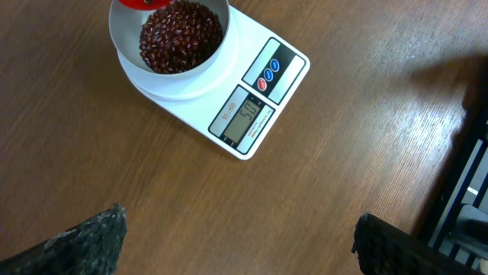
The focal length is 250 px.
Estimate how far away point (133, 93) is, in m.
0.323
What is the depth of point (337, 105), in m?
0.321
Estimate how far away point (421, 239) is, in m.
0.296
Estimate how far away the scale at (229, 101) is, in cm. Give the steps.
Actual size ~ 15.3 cm
Opposite edges: (177, 117), (244, 15)
Size in pixels = sqrt((244 - 177)**2 + (117 - 15)**2) = 122 px
Distance from the camera = focal length * actual size / size in pixels = 250 * 15.3 / 122 = 31.4 cm
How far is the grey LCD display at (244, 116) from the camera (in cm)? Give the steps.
Actual size ~ 5.3 cm
Opposite edges: (229, 138), (254, 103)
Size in pixels = sqrt((254 - 229)**2 + (138 - 103)**2) = 43 px
Distance from the camera = focal length * actual size / size in pixels = 250 * 5.3 / 43 = 30.8 cm
